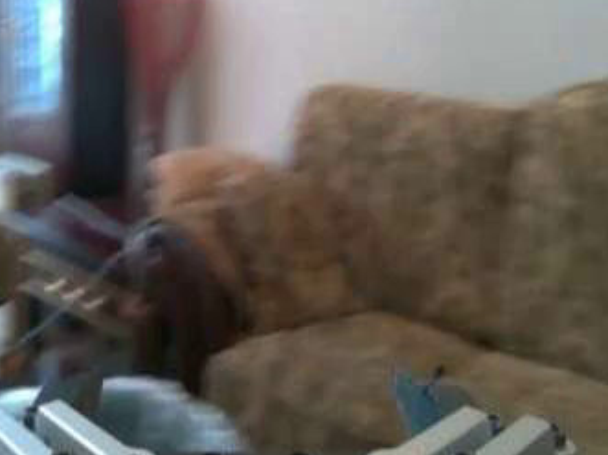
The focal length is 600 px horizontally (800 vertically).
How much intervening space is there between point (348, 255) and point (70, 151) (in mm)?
1480

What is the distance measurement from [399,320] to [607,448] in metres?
0.650

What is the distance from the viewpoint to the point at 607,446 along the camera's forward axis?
1311mm

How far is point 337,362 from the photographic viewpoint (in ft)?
4.980

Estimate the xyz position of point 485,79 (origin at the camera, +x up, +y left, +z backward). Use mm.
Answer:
(371, -591, -2079)

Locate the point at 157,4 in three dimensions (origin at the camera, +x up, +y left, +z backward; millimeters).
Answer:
(765, 670, -2635)

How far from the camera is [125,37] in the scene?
2890 millimetres

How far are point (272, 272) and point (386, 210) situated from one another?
44.4cm

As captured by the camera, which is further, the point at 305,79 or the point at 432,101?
the point at 305,79

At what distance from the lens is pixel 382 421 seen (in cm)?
136.0

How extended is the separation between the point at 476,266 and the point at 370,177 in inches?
15.06

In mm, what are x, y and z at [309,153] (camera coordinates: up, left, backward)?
(194, -12, -2087)

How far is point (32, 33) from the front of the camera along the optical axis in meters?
2.837

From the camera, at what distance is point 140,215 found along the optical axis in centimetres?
251.6

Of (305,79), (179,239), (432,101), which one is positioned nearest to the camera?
(179,239)

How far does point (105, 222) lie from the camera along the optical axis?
7.442 ft

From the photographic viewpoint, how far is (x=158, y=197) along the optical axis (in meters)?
2.202

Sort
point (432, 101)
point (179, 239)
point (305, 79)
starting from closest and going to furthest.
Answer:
point (179, 239)
point (432, 101)
point (305, 79)

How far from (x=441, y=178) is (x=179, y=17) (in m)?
1.409

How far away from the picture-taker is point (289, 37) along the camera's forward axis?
245.7 centimetres

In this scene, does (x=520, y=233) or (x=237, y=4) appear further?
(x=237, y=4)

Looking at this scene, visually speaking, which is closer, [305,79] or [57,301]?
[57,301]

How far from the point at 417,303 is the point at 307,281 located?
0.355m
